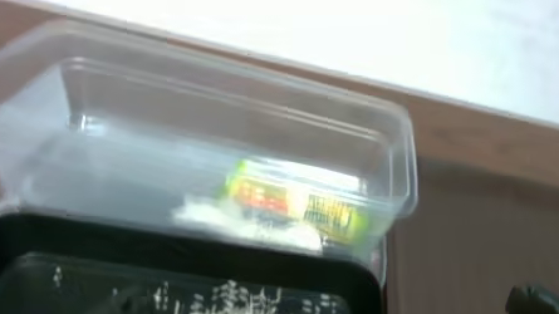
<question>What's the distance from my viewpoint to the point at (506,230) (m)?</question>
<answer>0.399</answer>
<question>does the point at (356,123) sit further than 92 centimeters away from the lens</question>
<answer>no</answer>
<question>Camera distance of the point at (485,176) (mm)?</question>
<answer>457</answer>
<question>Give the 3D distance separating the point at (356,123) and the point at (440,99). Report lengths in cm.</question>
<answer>29.6</answer>
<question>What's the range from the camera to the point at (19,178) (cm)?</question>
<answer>33.0</answer>
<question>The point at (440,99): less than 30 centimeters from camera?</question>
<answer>no</answer>
